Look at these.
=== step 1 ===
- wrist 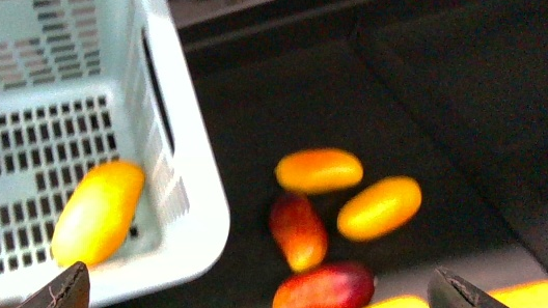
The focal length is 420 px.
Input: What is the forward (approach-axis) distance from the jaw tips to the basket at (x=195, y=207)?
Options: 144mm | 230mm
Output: 144mm
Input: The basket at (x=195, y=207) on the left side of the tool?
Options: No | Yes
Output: Yes
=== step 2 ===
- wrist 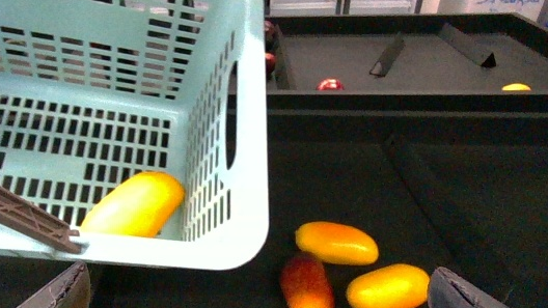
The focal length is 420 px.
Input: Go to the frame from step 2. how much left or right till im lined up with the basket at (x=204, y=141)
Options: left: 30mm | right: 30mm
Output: left: 30mm
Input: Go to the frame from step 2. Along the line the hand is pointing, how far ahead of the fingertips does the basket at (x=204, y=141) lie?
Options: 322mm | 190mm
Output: 322mm
